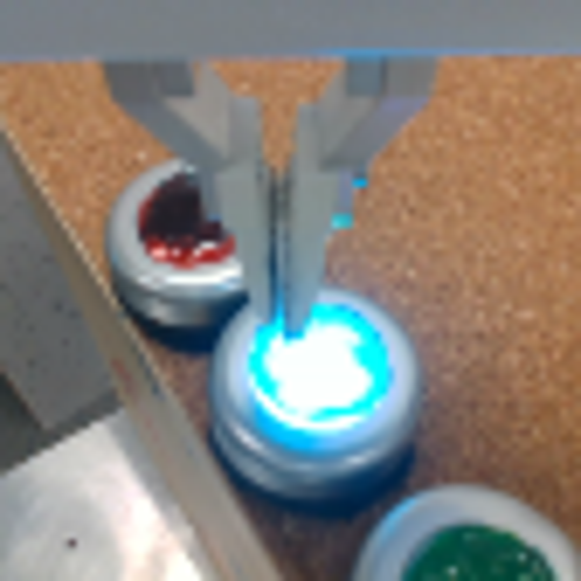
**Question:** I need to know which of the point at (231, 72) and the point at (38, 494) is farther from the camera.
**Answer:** In terms of distance to the camera, between the point at (231, 72) and the point at (38, 494) the larger belongs to the point at (38, 494).

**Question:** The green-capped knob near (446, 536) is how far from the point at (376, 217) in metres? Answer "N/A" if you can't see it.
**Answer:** Taking depth into account, the point at (376, 217) and the green-capped knob near (446, 536) are 0.15 metres apart.

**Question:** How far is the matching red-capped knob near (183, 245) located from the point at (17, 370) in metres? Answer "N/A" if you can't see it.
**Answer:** Going straight from the matching red-capped knob near (183, 245) to the point at (17, 370) covers 1.17 metres.

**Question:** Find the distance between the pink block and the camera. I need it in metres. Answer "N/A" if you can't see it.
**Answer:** N/A

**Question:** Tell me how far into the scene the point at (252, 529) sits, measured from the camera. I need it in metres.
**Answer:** The point at (252, 529) is at a depth of 0.24 metres.

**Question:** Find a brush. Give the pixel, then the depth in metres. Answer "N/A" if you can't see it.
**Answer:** N/A

